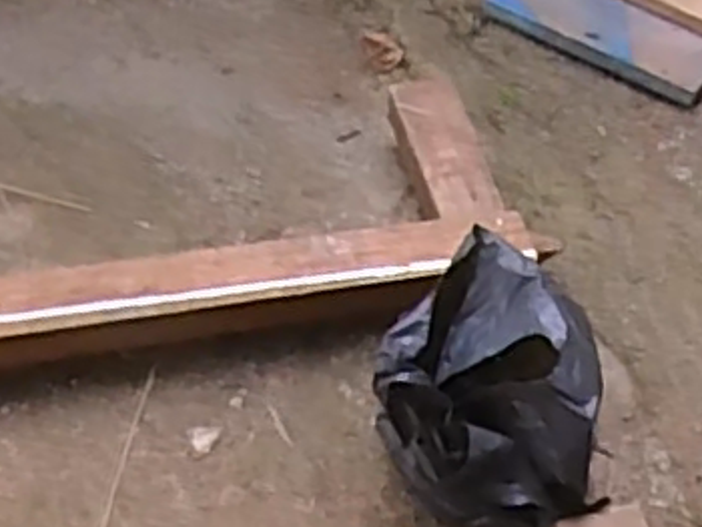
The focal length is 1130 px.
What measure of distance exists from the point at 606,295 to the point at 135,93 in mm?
504

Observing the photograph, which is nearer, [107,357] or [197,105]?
[107,357]

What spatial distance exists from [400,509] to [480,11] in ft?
1.988

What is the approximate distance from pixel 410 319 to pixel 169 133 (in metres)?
0.422

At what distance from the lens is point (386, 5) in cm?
119.7

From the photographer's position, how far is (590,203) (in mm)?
1001

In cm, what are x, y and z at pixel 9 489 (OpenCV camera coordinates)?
(-23.1, 15.4, 80.0)

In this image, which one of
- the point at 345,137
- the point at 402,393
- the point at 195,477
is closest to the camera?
the point at 402,393

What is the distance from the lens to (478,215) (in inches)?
36.44

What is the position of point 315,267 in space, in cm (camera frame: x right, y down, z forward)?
(-2.6, 0.3, 86.3)

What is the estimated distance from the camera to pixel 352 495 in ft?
2.635

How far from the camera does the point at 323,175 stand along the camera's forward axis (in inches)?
41.26

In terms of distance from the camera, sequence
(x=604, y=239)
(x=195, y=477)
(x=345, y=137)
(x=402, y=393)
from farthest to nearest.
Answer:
(x=345, y=137) → (x=604, y=239) → (x=195, y=477) → (x=402, y=393)

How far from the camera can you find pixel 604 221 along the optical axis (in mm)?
985

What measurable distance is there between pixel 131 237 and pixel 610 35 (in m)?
0.523

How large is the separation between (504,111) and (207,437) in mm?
448

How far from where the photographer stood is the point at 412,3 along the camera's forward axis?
3.926ft

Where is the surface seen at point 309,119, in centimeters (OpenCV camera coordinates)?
(-3.9, -14.0, 110.2)

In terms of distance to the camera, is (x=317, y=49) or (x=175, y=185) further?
(x=317, y=49)

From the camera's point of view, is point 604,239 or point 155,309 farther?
point 604,239

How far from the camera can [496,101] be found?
43.13 inches

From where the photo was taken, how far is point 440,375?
0.755 m

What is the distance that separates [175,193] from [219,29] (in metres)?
0.262
